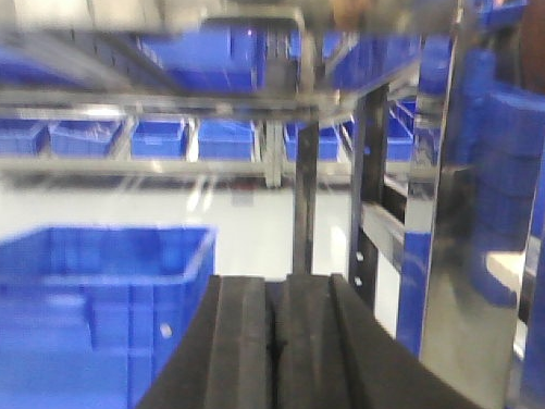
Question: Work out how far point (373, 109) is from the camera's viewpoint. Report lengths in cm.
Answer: roughly 84.5 centimetres

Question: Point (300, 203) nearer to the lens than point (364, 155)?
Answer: no

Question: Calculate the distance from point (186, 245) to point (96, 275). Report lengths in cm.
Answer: roughly 16.9 centimetres

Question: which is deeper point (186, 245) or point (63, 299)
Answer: point (186, 245)

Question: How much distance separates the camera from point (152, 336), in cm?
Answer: roughly 59.4 centimetres

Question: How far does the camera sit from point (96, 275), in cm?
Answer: roughly 97.3 centimetres

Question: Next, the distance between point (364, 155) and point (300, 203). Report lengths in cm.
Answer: roughly 19.3 centimetres

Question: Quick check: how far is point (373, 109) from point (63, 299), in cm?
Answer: roughly 52.9 centimetres

